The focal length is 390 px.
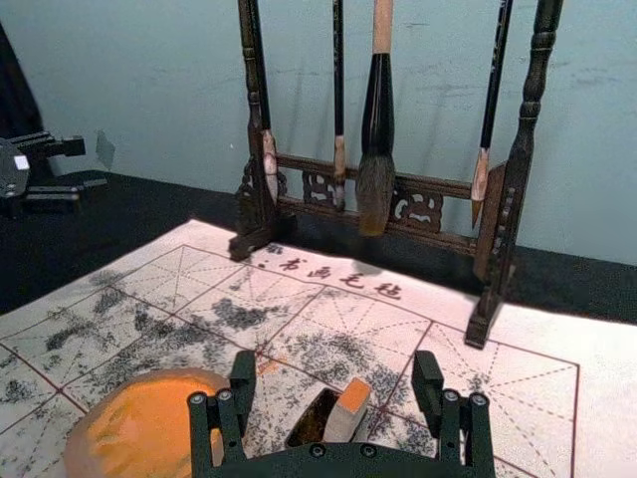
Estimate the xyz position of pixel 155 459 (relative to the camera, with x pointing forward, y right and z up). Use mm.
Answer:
(208, -86, -118)

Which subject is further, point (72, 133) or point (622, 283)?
point (72, 133)

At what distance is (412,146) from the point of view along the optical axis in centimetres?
44.0

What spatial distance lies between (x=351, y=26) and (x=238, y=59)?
16.9 cm

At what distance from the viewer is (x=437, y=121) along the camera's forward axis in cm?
41.7

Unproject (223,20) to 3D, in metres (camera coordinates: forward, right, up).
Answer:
(0.504, -0.120, 0.283)

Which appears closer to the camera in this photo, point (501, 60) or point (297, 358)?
point (501, 60)

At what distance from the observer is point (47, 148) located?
1.178ft

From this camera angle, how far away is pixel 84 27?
63.8 cm

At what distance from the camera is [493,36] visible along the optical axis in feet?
1.186

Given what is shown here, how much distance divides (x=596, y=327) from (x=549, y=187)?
5.84 inches

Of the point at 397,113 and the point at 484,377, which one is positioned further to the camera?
the point at 397,113

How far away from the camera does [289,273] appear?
395 mm

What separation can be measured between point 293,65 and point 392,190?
9.87 inches

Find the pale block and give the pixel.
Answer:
(348, 409)

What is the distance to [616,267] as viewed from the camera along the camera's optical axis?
1.215ft

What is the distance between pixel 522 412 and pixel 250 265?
27.5cm

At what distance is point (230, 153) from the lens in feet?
1.926

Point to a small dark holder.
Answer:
[316, 417]
